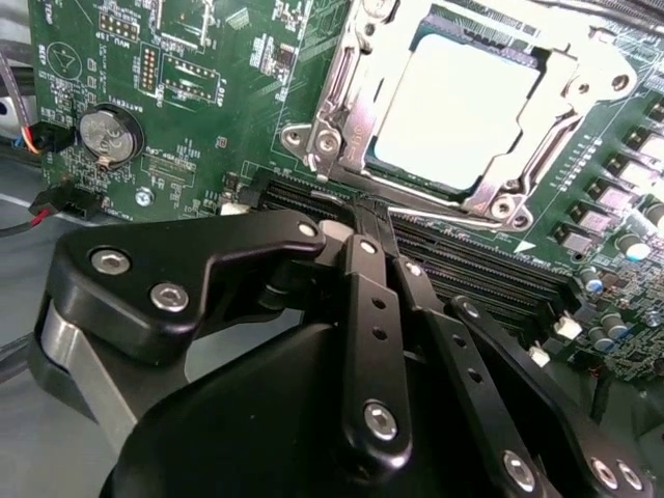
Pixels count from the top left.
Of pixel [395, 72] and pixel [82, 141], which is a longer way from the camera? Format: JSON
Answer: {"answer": "pixel [82, 141]"}
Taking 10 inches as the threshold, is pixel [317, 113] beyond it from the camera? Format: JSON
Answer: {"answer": false}
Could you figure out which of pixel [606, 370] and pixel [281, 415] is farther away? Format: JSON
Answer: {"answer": "pixel [606, 370]"}
